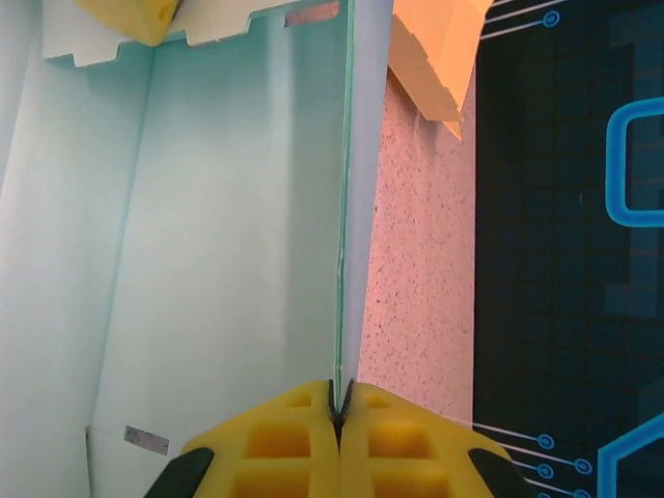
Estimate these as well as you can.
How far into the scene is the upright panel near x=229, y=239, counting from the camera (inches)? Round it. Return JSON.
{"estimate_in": 6}

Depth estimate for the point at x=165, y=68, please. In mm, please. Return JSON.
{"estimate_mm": 168}

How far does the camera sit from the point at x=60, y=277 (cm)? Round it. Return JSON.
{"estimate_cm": 16}

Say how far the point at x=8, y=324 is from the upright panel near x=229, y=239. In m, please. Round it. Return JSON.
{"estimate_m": 0.08}

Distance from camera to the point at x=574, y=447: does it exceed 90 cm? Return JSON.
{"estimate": false}

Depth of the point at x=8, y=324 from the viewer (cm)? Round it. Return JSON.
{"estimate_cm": 14}

